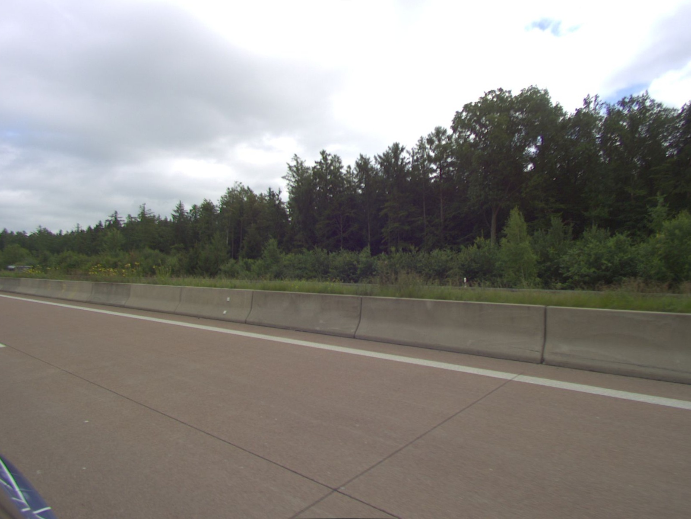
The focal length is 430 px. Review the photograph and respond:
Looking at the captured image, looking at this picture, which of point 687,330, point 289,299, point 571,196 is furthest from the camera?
point 571,196

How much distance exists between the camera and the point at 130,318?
1225 centimetres

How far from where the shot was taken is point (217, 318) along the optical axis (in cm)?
1145

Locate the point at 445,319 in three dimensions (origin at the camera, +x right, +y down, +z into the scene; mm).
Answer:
(1716, 1003, 7375)

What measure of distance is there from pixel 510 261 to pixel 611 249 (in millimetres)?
8883

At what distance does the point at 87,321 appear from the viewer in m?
11.6

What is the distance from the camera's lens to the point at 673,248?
31261 millimetres

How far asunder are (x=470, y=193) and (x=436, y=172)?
37.1ft

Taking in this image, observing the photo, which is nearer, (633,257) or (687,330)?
(687,330)

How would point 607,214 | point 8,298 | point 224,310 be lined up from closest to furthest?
1. point 224,310
2. point 8,298
3. point 607,214

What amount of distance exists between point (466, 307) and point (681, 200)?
63193 mm

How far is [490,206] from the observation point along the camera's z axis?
63501mm

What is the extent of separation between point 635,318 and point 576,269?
37.1 metres

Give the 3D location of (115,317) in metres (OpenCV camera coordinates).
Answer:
(-6.71, 1.64, 12.68)

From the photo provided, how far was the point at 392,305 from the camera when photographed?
8129 millimetres

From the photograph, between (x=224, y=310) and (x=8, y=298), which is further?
(x=8, y=298)

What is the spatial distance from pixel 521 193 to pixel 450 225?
13423 mm

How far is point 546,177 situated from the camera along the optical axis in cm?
5722

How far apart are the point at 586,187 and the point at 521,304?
57.3 m

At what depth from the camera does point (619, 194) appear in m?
62.3

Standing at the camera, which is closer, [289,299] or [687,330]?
[687,330]

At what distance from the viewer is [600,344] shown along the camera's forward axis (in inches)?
231

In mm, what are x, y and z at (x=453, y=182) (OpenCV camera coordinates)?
(19099, -13172, 75619)
